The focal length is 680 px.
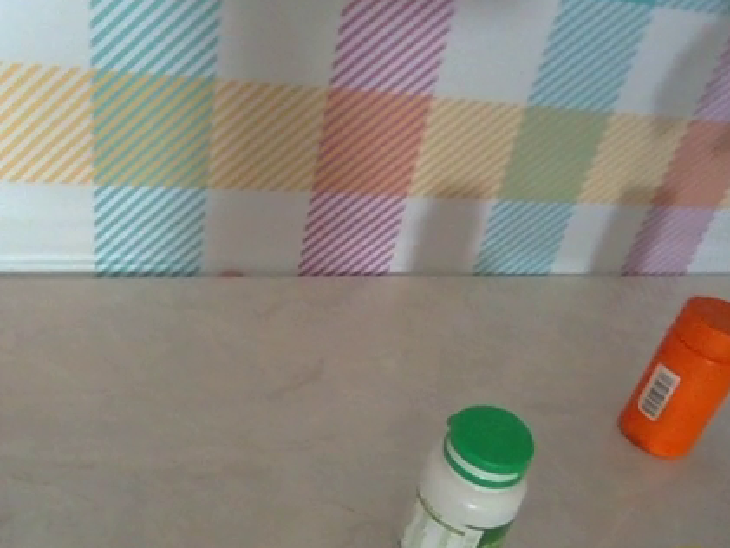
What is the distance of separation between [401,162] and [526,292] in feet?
0.604

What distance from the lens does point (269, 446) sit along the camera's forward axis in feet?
1.392

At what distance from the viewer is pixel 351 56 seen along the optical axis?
0.532m

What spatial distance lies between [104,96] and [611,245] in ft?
1.663

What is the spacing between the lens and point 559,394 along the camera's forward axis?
539mm

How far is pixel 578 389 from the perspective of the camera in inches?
21.61

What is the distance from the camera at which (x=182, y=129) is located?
516 mm

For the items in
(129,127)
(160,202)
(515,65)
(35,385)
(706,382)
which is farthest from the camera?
(515,65)

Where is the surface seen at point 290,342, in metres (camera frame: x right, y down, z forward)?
(-0.058, 0.053, 0.523)

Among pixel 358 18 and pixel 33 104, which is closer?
pixel 33 104

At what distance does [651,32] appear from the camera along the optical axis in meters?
0.607

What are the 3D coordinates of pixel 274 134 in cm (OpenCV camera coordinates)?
(-7.2, -10.9, 54.2)

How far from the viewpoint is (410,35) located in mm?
538

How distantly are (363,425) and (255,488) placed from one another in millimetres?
96

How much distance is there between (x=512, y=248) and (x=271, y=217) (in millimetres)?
246

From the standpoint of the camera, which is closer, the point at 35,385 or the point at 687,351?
the point at 35,385

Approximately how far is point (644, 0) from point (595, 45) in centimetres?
4.8

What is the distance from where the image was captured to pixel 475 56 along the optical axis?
0.565 metres

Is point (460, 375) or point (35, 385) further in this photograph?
point (460, 375)

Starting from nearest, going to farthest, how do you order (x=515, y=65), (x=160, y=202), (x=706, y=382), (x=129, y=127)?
(x=706, y=382) < (x=129, y=127) < (x=160, y=202) < (x=515, y=65)

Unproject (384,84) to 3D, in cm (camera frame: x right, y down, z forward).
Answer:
(1.4, -14.8, 55.2)

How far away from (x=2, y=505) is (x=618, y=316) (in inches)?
21.52

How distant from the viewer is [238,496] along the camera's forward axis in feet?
1.265
